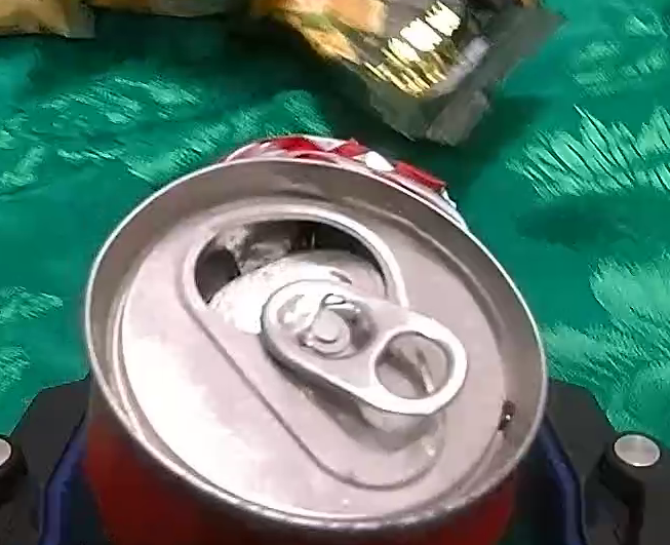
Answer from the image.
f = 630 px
Operator: Compute the depth of the spot at 337,82 in camera coordinates.
Robot: About 15.0 centimetres
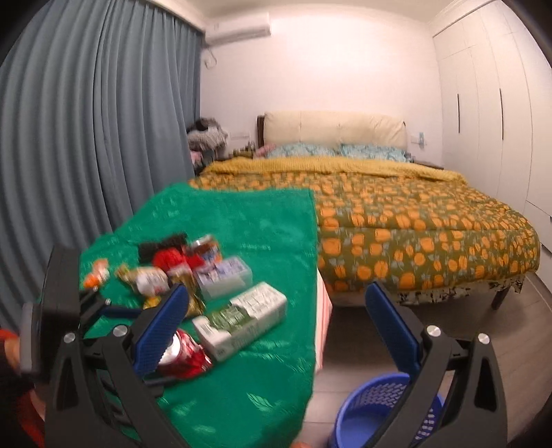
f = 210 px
Operator: Compute the depth of the spot at 288,70 in camera coordinates.
Robot: About 200.7 centimetres
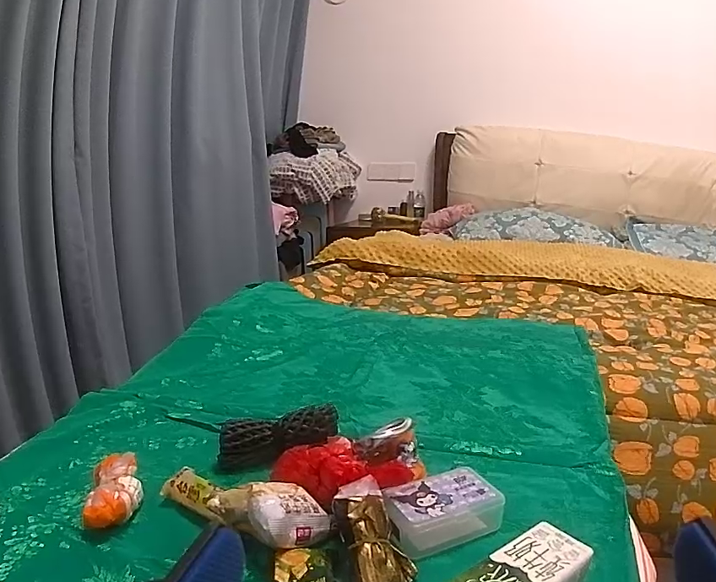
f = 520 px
Operator: Compute the depth of the spot at 421,272 in camera coordinates.
Robot: About 132.3 centimetres
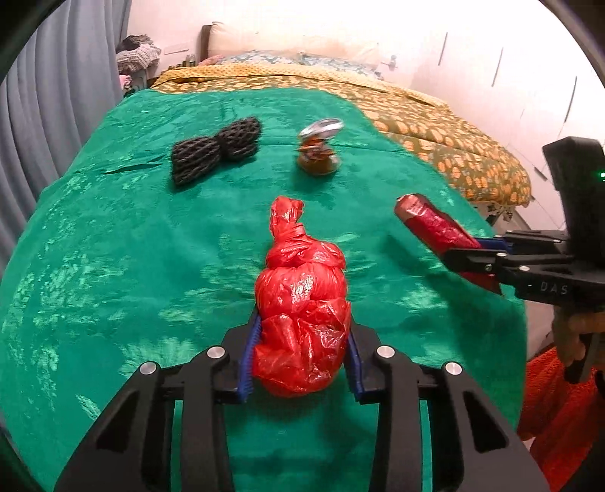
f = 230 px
Operator: Compute the depth of the spot at 371,348 in camera coordinates.
Robot: About 8.2 centimetres
